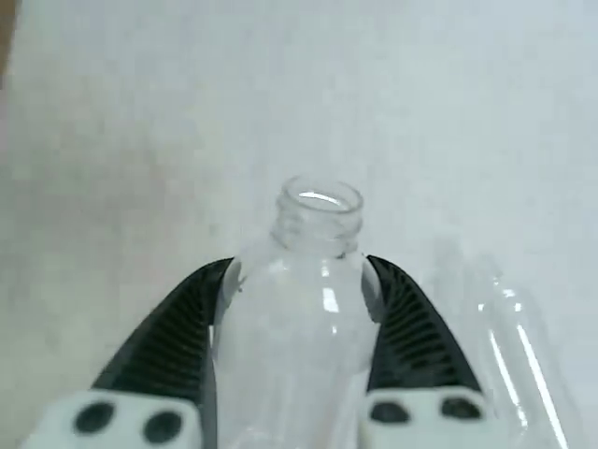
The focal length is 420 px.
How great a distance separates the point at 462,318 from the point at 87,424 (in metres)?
0.221

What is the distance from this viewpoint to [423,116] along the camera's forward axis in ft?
0.860

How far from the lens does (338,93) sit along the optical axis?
0.838ft

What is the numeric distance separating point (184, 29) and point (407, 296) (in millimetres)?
211

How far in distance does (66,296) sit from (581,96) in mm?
337

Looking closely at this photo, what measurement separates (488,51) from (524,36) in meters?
0.030

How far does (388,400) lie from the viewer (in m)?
0.078

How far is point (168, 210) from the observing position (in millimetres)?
232

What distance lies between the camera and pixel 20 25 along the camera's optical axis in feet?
0.756

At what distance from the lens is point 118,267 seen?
0.224 meters

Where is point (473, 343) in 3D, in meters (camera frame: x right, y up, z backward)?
(0.097, -0.070, -0.249)

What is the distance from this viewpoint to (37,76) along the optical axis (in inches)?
9.00

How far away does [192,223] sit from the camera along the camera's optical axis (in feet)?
0.765

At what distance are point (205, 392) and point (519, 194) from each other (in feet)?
0.797

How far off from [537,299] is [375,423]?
227mm

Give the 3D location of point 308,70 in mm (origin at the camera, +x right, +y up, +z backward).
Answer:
(1, 93, -254)

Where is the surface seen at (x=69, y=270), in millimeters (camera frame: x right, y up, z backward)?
(-124, -24, -220)

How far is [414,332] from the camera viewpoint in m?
0.100
